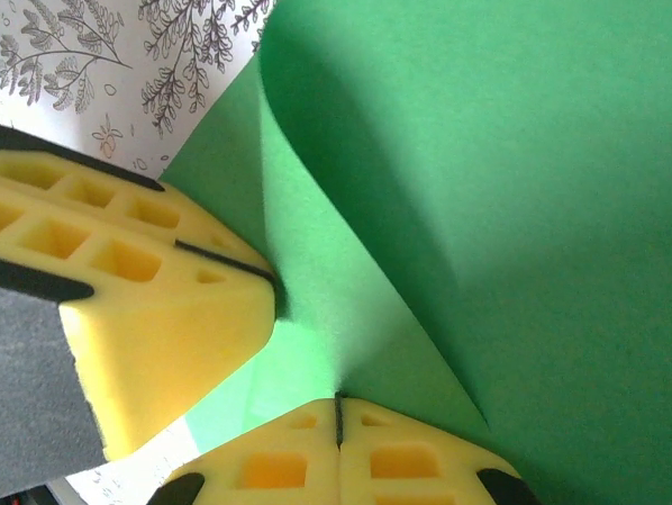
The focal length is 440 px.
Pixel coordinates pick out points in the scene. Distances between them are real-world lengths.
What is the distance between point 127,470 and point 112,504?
0.164ft

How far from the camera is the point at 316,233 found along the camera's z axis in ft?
0.280

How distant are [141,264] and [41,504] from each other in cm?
36.0

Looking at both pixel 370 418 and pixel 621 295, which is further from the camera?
pixel 370 418

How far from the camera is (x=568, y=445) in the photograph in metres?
0.065

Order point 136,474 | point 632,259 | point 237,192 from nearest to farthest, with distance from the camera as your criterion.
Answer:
point 632,259 < point 237,192 < point 136,474

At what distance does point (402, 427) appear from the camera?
0.075 metres

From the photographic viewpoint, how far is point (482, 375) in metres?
0.070

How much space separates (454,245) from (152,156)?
3.46 inches

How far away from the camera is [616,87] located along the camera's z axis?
0.051 m

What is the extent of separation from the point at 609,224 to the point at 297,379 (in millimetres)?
68

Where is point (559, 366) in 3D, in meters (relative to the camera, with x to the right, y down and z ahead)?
(0.032, 0.016, 0.063)

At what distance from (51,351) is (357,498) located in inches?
1.94

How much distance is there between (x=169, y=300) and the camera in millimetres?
72

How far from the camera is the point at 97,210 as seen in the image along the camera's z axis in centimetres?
8.4

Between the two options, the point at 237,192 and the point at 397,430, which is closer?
the point at 397,430

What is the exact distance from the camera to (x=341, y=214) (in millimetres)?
83

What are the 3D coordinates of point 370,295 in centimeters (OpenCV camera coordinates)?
(0.6, 0.8, 8.0)

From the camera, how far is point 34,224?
7.3 cm

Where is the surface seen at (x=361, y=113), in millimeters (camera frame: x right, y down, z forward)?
(4, -24, 75)

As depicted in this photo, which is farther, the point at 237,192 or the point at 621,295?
the point at 237,192

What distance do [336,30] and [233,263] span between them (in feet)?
0.156

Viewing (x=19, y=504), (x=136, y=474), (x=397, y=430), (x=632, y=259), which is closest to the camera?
(x=632, y=259)
